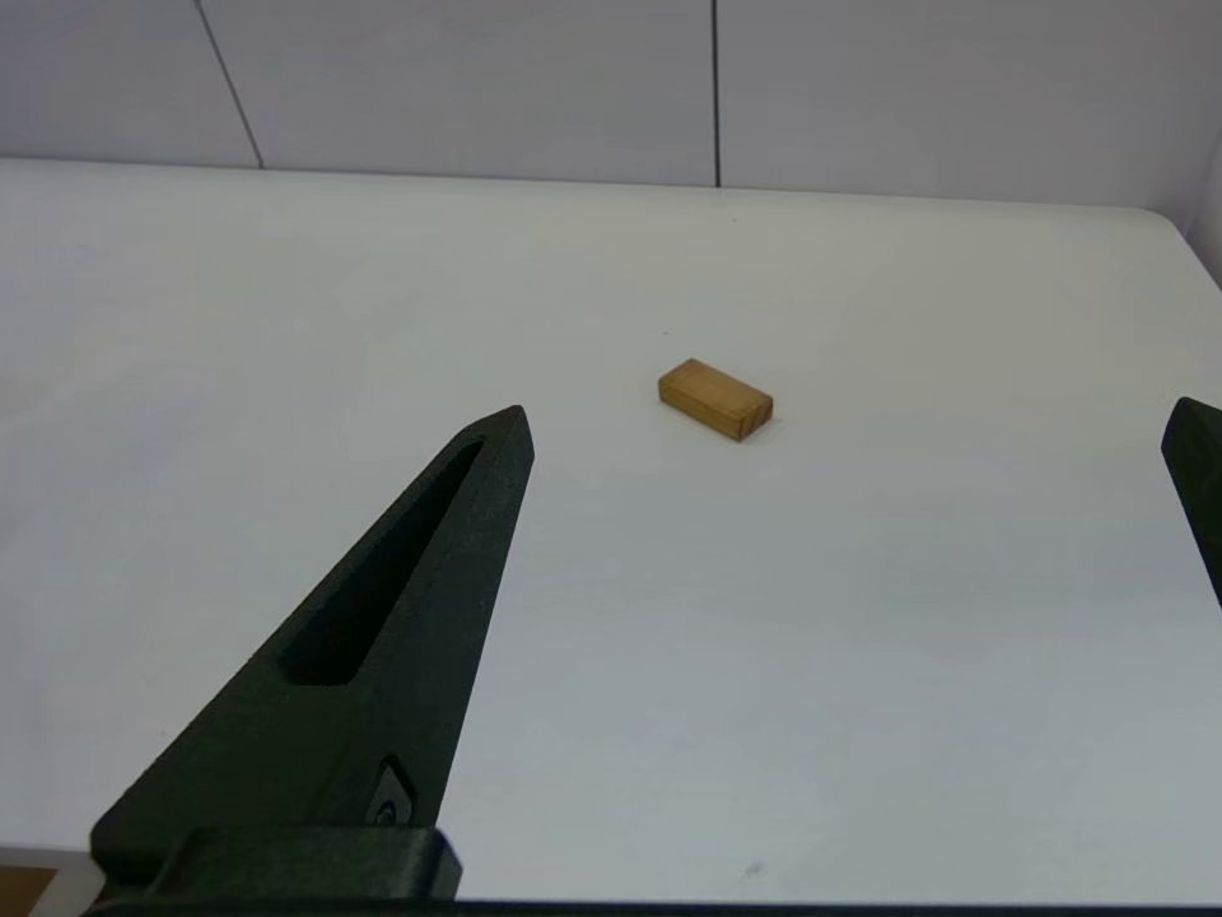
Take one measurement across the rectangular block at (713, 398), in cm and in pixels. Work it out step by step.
Real size ≈ 6.0 cm
Opposite edges: (666, 375), (763, 423)
Size in the image = √((763 − 666)² + (423 − 375)²) = 108 px
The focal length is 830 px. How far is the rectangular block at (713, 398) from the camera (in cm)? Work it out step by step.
Distance = focal length × real size / size in the image = 830 × 6.0 / 108 = 46.1 cm
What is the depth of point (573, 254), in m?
0.591
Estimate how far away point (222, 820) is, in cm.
6.4
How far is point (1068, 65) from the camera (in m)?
0.576
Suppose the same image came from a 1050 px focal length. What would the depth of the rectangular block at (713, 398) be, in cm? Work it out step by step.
Distance = focal length × real size / size in the image = 1050 × 6.0 / 108 = 58.3 cm
